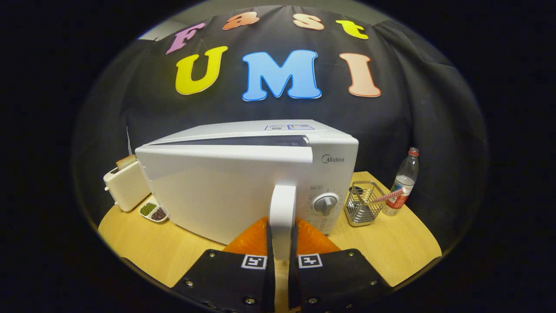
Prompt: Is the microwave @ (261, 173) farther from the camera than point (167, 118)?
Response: no

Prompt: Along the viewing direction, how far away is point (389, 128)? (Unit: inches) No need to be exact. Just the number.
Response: 19

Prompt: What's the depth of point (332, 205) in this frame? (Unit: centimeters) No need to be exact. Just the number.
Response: 20

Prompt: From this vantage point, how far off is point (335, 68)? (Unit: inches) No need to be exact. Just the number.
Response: 18

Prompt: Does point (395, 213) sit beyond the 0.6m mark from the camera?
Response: no

